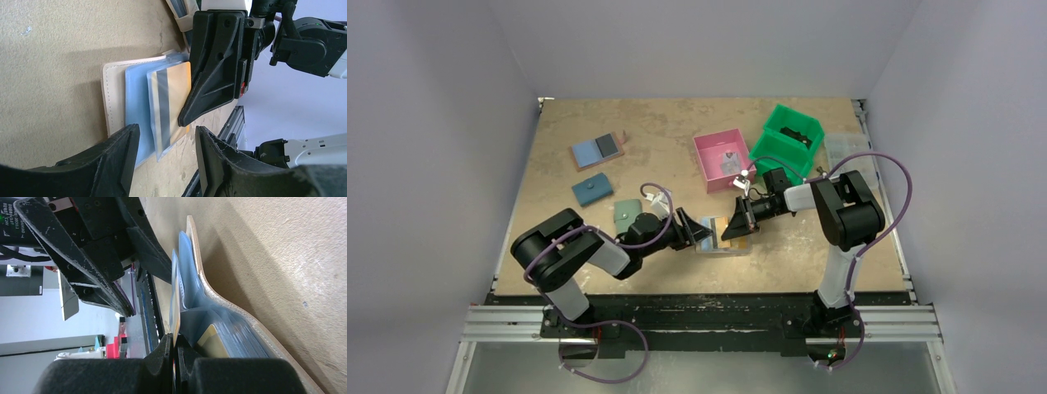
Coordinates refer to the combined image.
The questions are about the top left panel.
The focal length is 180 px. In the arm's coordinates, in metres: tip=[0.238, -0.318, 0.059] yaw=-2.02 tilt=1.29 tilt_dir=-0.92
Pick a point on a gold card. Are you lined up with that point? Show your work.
Gold card: at (172, 91)
Where the gripper would land if lowered vertically: (152, 128)
Offset right in the picture ≈ 0.012 m
Offset up in the picture ≈ 0.033 m
Picture right, in the arm's axes = (cos(yaw), sin(yaw)) = (cos(-2.02), sin(-2.02)) = (-0.434, -0.901)
Picture up, in the arm's axes = (-sin(yaw), cos(yaw)) = (0.901, -0.434)
Move = offset right × picture right + offset up × picture up = 0.012 × (-0.434, -0.901) + 0.033 × (0.901, -0.434) = (0.025, -0.025) m
Goal = tip + move = (0.238, -0.318) + (0.025, -0.025) = (0.263, -0.343) m
Length of the move = √(0.025² + (-0.025)²) = 0.035 m
Lined up (within 0.02 m)? 0.035 ≥ 0.02, so no
